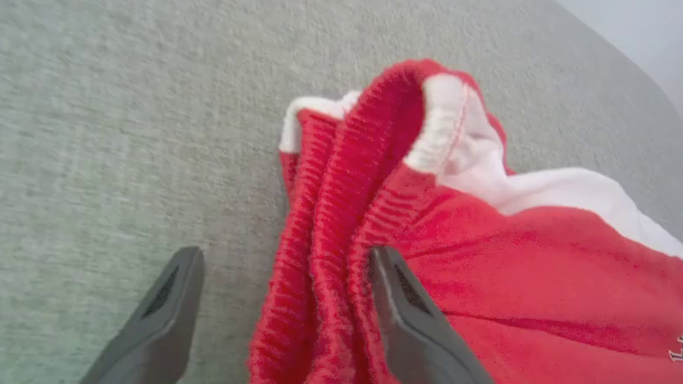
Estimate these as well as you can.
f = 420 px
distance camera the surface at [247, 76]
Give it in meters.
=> 0.140 m
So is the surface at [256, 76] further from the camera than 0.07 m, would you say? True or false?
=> true
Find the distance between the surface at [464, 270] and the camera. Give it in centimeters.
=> 14.7 cm
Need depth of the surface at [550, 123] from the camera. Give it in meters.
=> 0.259 m
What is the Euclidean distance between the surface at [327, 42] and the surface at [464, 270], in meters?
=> 0.100 m
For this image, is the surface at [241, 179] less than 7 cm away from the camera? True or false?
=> false
